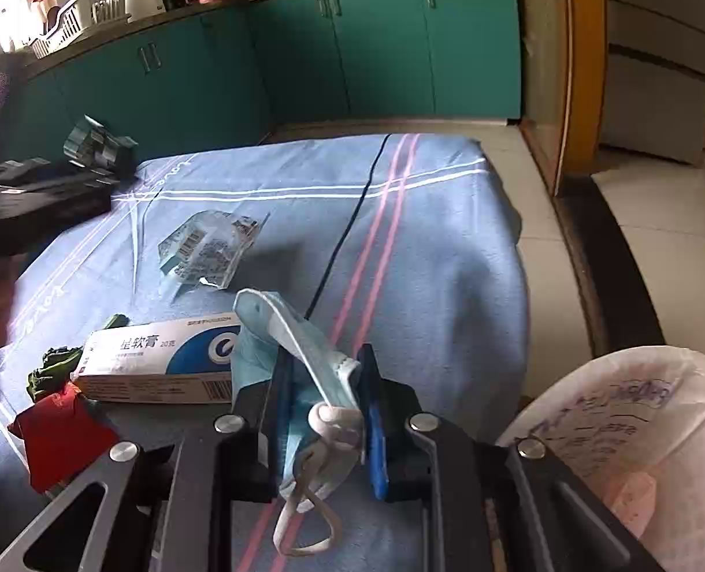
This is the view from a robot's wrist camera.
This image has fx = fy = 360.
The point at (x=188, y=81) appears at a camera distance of 107.4 centimetres.
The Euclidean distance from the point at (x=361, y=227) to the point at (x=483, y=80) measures 154.3 centimetres.
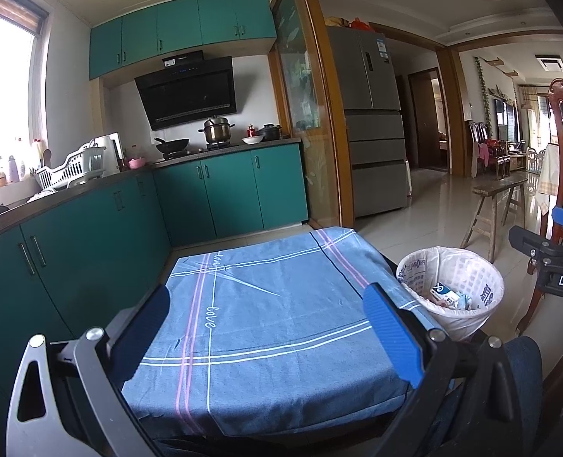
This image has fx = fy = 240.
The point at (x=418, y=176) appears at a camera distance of 363.8 centimetres.
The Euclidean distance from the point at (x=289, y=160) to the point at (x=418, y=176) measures 288.6 centimetres.
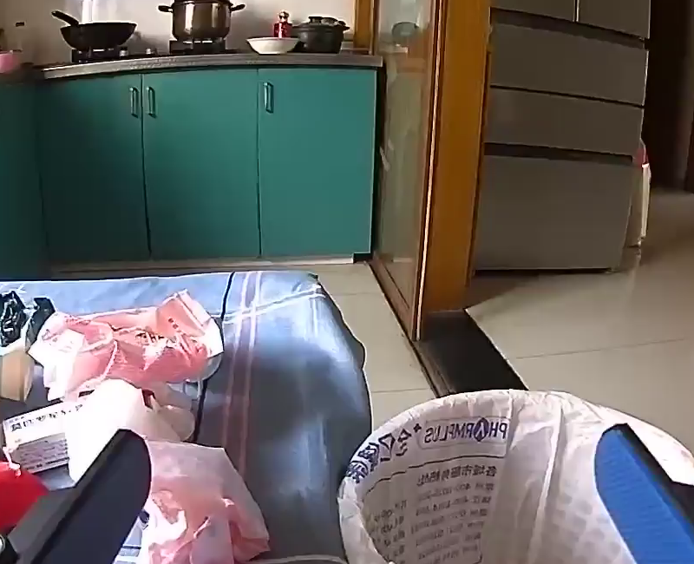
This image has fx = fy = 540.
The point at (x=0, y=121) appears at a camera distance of 139.7 centimetres.
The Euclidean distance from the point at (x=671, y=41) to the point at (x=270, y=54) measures 405.8 centimetres.
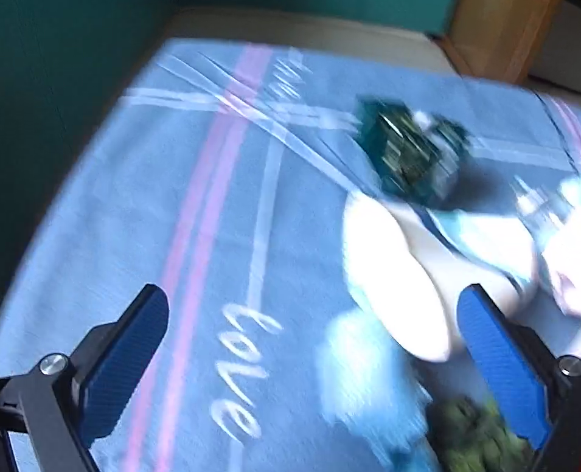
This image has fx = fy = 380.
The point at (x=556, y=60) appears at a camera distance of 135.5 centimetres.
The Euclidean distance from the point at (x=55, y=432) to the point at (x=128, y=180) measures 20.2 centimetres.
